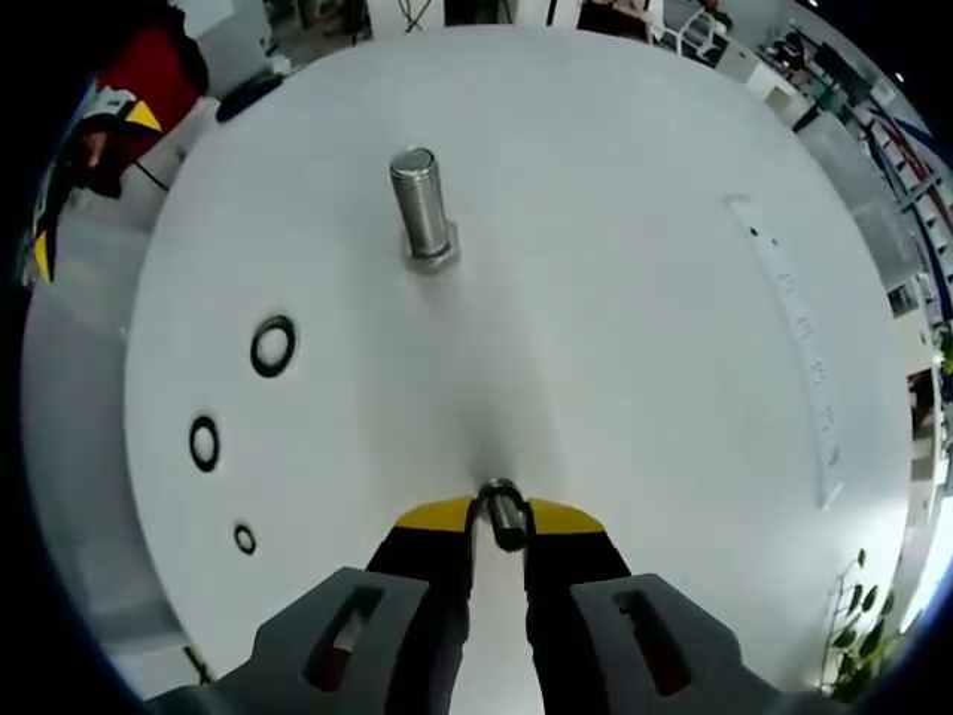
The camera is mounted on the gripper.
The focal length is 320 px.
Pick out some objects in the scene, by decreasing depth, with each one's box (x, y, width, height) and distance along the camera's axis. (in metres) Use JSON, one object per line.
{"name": "black rubber ring", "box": [250, 316, 46, 62], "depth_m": 0.150}
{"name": "large silver bolt", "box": [390, 147, 67, 126], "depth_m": 0.098}

